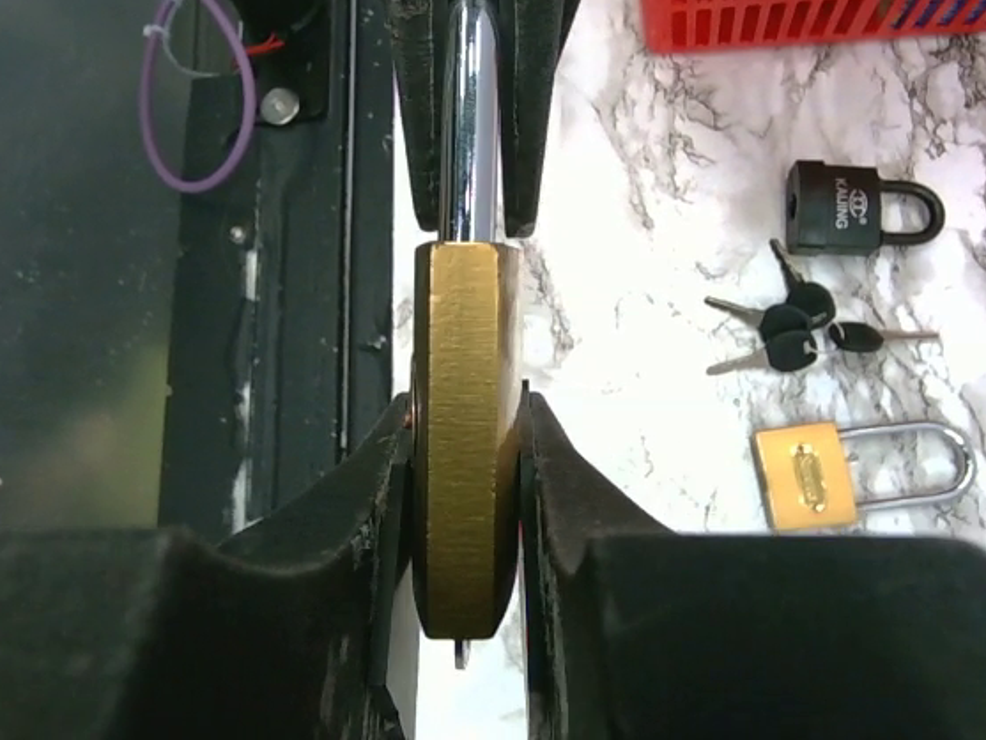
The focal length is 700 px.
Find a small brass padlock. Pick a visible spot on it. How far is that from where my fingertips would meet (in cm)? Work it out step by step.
Where the fingertips would meet: at (473, 411), depth ≈ 14.9 cm
Small brass padlock: at (802, 461), depth ≈ 38.7 cm
Ahead = object depth - fingertip depth = 38.7 - 14.9 = 23.8 cm
Right of the fingertips ≈ 17.4 cm
Down from the fingertips ≈ 6.0 cm
Distance = sqrt(ahead^2 + right^2 + down^2) = sqrt(23.8^2 + 17.4^2 + 6.0^2) = 30.1 cm
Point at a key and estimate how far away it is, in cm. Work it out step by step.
Position in the image: (790, 351)
Edges: (720, 374), (815, 343)
Size in the image = sqrt((815 - 720)^2 + (374 - 343)^2) = 100 px
True size ≈ 5.6 cm
Depth = focal length * true size / size in the image = 700 * 5.6 / 100 = 39.2 cm
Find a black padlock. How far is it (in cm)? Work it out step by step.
Position in the image: (834, 200)
Edges: (786, 208), (942, 208)
Size in the image = 942 - 786 = 156 px
True size ≈ 9.0 cm
Depth = focal length * true size / size in the image = 700 * 9.0 / 156 = 40.4 cm
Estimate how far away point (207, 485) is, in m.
0.46
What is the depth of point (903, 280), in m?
0.42
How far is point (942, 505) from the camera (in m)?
0.38
